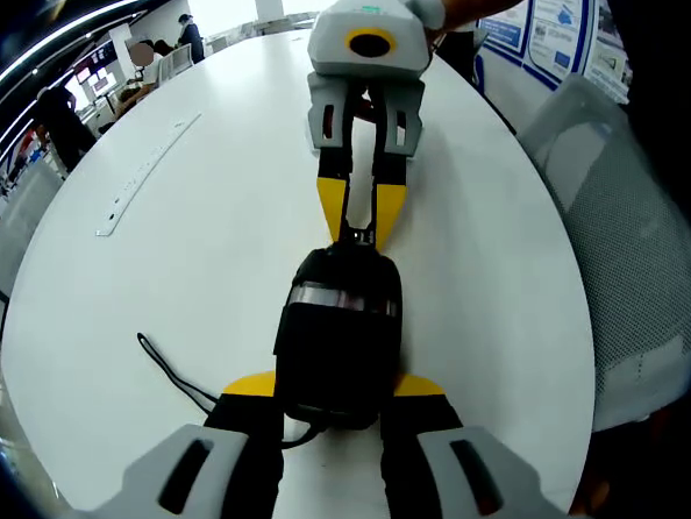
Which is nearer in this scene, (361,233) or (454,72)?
(361,233)

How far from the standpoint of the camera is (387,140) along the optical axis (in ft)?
0.498

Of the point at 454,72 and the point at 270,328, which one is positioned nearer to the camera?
the point at 270,328

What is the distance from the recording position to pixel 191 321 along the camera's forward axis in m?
0.161

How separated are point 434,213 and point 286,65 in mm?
616

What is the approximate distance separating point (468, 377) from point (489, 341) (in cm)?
3.2

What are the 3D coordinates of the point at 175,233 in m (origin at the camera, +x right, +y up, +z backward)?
(-0.174, 0.027, -0.207)

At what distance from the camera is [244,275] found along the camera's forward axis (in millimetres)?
181

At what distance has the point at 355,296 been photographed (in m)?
0.081

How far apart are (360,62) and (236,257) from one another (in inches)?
6.81

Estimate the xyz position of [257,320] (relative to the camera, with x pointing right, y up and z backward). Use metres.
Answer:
(-0.062, -0.043, -0.162)

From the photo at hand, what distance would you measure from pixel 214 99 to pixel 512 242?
0.599m

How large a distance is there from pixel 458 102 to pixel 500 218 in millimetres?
296

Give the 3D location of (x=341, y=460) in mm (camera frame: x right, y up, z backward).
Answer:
(-3, -123, -114)

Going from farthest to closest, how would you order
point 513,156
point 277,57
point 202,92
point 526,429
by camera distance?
1. point 277,57
2. point 202,92
3. point 513,156
4. point 526,429

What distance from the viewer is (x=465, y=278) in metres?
0.176

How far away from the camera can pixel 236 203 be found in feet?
0.728

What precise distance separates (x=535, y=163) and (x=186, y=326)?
0.509m

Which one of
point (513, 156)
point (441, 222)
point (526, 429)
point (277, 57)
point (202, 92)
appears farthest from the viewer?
point (277, 57)

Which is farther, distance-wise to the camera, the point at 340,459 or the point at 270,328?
the point at 270,328

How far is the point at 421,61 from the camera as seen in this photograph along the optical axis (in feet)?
0.368

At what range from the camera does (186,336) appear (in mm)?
154

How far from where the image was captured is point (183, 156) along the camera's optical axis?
0.282m
